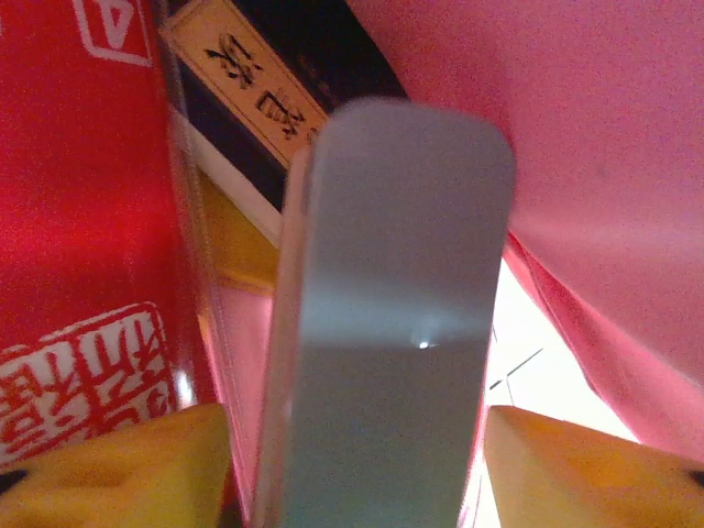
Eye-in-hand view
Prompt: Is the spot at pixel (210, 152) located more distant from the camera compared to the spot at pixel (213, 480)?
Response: yes

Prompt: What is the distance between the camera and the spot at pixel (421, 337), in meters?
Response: 0.091

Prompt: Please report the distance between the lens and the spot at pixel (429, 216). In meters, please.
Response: 0.090

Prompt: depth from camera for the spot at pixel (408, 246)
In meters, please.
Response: 0.089

